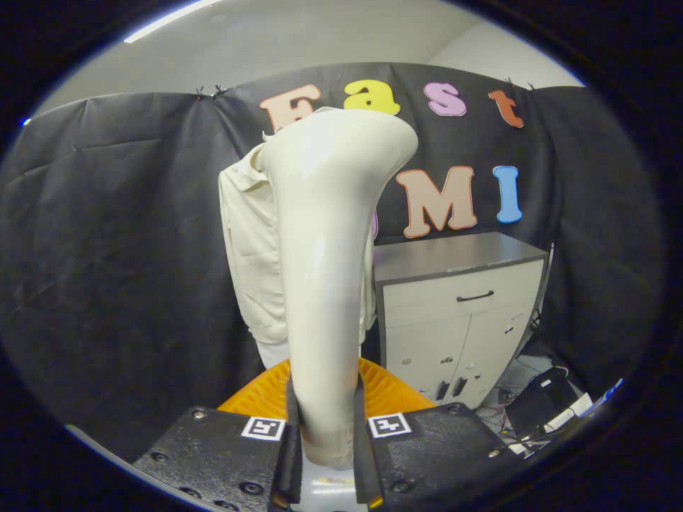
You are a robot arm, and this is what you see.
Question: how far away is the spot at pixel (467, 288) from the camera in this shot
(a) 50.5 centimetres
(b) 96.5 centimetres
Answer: (a) 50.5 centimetres

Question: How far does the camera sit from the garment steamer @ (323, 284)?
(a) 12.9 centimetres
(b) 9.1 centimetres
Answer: (b) 9.1 centimetres

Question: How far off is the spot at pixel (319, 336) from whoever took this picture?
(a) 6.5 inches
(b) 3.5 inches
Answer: (b) 3.5 inches

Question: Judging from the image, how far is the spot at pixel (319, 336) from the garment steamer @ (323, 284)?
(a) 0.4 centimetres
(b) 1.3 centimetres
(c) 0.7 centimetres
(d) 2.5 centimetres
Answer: (d) 2.5 centimetres

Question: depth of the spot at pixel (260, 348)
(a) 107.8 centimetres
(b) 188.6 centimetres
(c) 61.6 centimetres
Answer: (c) 61.6 centimetres

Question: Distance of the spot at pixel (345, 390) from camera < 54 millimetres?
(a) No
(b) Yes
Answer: (a) No

